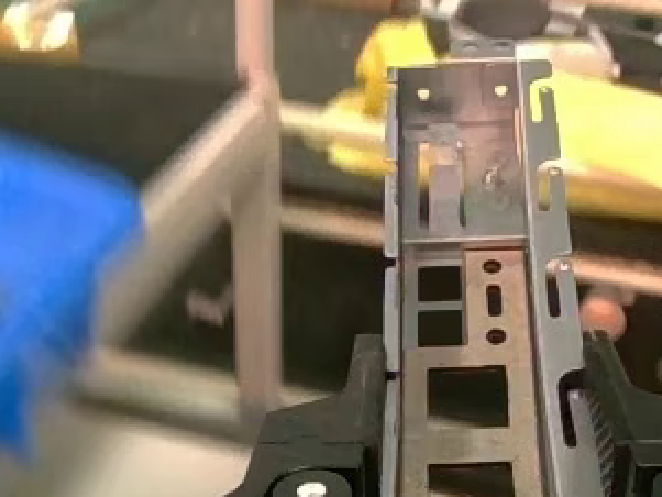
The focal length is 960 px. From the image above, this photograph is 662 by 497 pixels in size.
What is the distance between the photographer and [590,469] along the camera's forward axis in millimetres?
153

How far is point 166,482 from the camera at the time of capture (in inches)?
23.44

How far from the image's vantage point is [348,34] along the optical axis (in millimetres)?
1534

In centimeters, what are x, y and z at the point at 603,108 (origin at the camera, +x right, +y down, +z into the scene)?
(30.9, -15.6, 108.0)

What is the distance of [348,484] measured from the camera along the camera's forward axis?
0.119 m

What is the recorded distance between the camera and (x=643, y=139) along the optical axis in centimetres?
101.5

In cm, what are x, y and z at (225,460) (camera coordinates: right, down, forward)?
(-6.8, 14.0, 62.4)

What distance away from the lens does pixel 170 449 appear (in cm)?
62.7

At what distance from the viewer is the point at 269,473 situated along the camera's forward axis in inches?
4.94

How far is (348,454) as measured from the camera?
0.128m

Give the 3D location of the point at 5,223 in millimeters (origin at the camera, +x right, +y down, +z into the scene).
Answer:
(-132, -9, 411)

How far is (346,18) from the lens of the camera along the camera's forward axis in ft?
5.193
